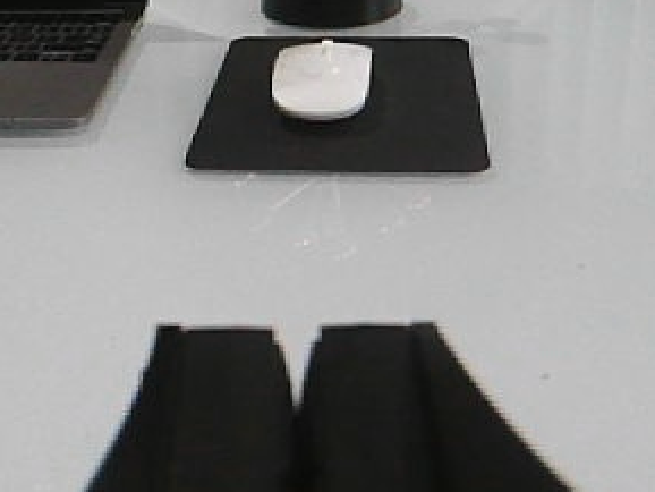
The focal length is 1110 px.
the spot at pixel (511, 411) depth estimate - 42.2 cm
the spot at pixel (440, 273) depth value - 50.2 cm
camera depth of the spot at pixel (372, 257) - 51.6 cm
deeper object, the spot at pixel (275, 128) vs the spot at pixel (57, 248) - the spot at pixel (275, 128)
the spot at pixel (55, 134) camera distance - 63.1 cm
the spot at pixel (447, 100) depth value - 66.3 cm
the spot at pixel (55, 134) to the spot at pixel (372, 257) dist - 22.1 cm
